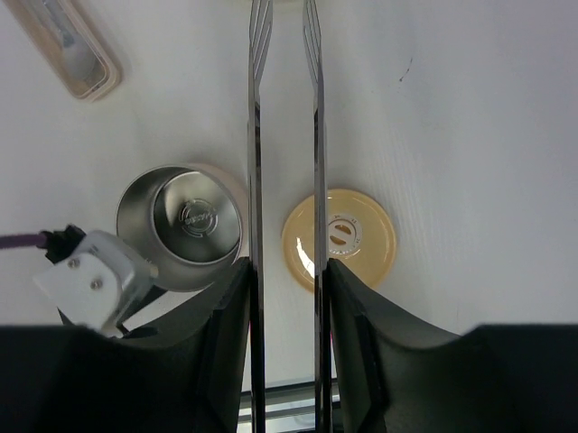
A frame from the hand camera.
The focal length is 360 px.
**Question:** how about the surface at <362, 326>, is it farther than 2 inches from the camera
True or false?
**Answer:** True

**Question:** Say the depth of the surface at <54, 188>. [inches]
**Answer:** 14.7 inches

**Question:** depth of the surface at <37, 193>
[inches]
**Answer:** 14.8 inches

**Question:** What's the as-the-crow-flies distance from the surface at <293, 381> to the surface at <497, 42>, in inches?
**Answer:** 15.8 inches

**Question:** What depth would a depth sensor at the camera report for the surface at <187, 244>, in inches?
**Answer:** 14.5 inches

**Question:** hey which is further back, the surface at <293, 381> or the surface at <213, 41>
**Answer:** The surface at <293, 381>

